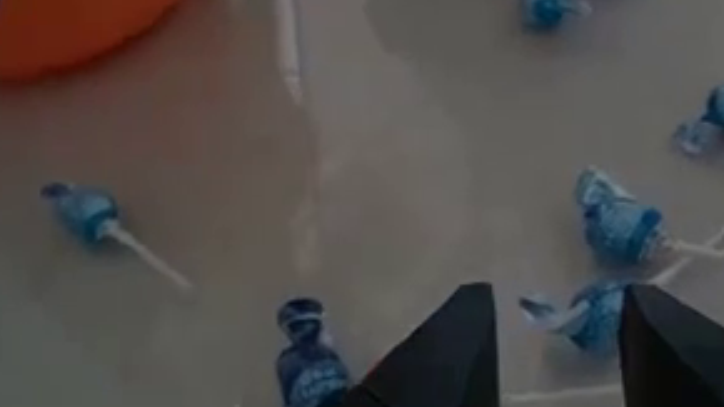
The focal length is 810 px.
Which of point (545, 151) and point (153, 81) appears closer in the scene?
point (545, 151)

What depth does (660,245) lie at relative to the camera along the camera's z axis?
246 millimetres

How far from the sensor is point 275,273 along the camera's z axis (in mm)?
290

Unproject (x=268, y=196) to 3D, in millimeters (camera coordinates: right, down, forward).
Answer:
(-34, -3, 319)

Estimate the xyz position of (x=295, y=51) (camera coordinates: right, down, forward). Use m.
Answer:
(-0.029, -0.070, 0.382)

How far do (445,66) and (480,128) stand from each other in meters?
0.05

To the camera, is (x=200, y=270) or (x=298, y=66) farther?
(x=298, y=66)

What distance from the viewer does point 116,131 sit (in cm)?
37.4

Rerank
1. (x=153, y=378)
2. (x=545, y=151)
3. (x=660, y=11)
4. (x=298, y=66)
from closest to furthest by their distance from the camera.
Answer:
(x=153, y=378) < (x=545, y=151) < (x=660, y=11) < (x=298, y=66)

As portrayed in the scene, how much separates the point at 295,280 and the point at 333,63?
0.12 m

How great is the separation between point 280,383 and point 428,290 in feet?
0.18

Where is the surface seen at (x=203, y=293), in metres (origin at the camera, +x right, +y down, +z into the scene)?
(-0.053, 0.031, 0.293)

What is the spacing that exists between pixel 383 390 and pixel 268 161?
0.26m

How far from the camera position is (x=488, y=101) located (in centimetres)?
32.4

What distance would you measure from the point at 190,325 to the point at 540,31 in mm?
188

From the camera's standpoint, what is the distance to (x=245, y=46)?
1.300 feet

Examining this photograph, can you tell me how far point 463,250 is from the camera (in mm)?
274

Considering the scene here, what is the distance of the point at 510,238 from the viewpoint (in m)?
0.27

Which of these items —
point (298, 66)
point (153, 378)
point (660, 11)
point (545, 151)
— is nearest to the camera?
point (153, 378)

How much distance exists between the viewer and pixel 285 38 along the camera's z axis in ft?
1.28

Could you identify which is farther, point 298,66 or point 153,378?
point 298,66

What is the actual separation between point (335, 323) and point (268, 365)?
24 mm

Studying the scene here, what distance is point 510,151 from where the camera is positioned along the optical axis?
0.30 meters
